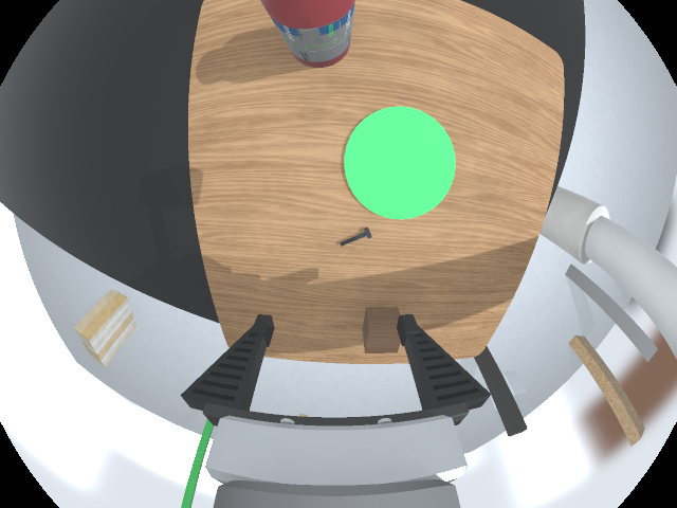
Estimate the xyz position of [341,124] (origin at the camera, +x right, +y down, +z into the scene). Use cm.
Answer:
(0.2, -10.1, 16.5)

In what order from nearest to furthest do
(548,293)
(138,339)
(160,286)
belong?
(160,286) → (548,293) → (138,339)

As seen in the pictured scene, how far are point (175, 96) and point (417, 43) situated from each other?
0.710 ft

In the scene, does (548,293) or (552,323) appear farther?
(552,323)

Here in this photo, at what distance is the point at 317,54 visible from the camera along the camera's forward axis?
114mm

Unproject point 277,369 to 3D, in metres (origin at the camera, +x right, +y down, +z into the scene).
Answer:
(-0.444, 0.845, 1.534)

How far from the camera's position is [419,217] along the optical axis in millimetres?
200

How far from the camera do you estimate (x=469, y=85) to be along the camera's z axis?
14.2 centimetres

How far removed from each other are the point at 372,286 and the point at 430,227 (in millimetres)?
81

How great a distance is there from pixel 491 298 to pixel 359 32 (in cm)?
31.2

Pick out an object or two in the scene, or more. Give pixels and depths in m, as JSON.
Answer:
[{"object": "bolt", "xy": [358, 237], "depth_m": 0.202}, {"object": "cube", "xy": [381, 330], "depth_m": 0.215}, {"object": "bottle", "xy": [314, 29], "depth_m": 0.079}, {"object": "coaster", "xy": [399, 162], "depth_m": 0.175}]

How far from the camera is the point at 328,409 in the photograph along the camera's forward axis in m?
1.826

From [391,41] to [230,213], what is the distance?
0.206 metres

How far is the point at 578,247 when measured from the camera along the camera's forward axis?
0.194 meters

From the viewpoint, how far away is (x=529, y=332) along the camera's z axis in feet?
4.685

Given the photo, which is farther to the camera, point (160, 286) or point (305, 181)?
point (160, 286)

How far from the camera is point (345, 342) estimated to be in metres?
0.272

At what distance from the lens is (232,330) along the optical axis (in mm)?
268
